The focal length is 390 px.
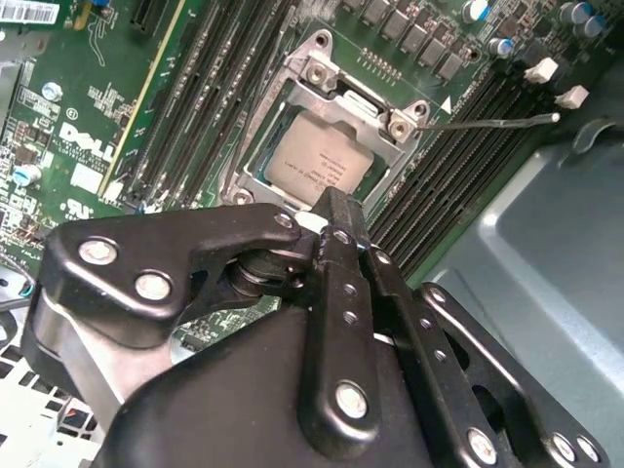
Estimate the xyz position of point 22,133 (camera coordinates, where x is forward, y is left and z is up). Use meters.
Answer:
(0.184, 0.139, 0.048)

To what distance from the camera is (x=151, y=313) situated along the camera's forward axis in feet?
0.21

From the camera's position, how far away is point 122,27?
167mm

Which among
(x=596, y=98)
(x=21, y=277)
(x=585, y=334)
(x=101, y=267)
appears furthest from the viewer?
(x=21, y=277)

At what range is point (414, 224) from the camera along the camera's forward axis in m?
0.21

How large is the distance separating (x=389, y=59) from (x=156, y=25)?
10.4 cm

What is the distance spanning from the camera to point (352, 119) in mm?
180

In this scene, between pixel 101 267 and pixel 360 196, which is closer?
pixel 101 267

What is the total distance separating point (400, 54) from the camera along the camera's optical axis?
17.6cm

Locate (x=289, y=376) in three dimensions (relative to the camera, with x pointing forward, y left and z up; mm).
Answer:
(69, 4, -26)

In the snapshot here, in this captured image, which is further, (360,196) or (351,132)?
(360,196)

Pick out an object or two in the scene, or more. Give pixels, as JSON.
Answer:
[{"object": "thin wire lever", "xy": [497, 122]}]

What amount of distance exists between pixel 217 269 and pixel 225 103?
4.34 inches

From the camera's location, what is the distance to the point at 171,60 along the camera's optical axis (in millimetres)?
158

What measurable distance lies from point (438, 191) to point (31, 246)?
0.23 metres

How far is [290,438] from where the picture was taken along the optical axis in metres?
0.06

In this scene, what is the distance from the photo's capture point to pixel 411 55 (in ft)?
0.58

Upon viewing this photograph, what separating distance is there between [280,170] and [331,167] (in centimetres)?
2.6
